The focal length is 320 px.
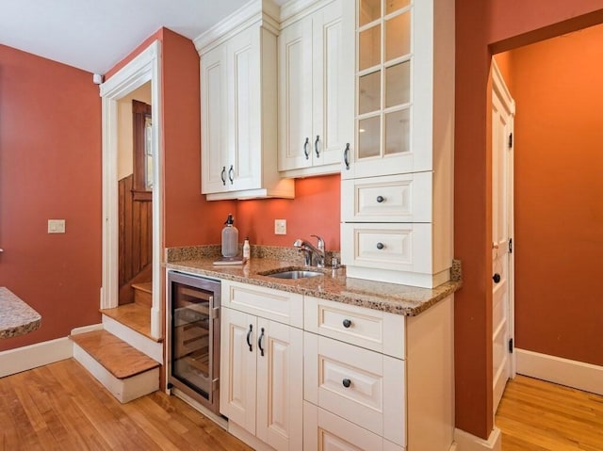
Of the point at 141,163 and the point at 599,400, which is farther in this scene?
the point at 141,163

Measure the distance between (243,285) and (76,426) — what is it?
1.36 m

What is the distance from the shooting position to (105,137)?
3051 mm

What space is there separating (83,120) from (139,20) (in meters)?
1.25

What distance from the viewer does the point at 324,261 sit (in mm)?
2104

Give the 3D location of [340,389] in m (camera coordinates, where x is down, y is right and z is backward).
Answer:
(0.67, 0.16, -1.30)

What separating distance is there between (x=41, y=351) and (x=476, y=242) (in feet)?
11.1

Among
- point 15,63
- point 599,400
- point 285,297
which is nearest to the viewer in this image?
point 285,297

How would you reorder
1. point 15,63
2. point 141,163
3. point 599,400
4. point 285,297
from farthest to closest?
point 141,163 → point 15,63 → point 599,400 → point 285,297

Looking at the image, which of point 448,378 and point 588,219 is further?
point 588,219

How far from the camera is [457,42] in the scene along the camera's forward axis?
5.23ft

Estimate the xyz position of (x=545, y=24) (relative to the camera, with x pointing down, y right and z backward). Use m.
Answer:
(-0.85, 1.04, -1.35)

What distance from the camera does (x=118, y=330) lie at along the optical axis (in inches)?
111

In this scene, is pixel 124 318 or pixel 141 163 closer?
pixel 124 318

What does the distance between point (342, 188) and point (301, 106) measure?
72cm

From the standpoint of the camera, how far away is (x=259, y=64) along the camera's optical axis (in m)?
2.07

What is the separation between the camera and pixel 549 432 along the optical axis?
5.95ft

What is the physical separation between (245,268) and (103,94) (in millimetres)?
2344

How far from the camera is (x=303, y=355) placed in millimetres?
1432

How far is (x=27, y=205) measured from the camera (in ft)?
8.76

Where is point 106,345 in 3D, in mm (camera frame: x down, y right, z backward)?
(994, -1616, -2654)

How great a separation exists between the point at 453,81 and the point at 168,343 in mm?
2360

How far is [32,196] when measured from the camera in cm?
269
